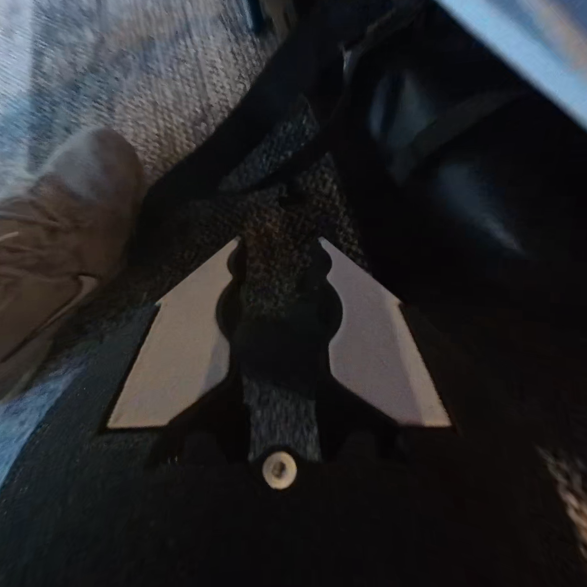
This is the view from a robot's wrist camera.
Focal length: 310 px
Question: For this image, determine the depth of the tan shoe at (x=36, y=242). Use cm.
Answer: Approx. 21.8 cm

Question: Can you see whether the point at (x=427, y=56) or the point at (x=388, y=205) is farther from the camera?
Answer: The point at (x=388, y=205)

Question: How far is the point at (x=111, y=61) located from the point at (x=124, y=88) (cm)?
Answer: Approx. 6.0 cm

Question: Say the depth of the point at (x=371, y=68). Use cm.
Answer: Approx. 16.7 cm

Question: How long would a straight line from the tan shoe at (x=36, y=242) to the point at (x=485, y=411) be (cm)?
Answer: Approx. 28.2 cm

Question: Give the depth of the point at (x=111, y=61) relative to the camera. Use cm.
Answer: Approx. 37.0 cm

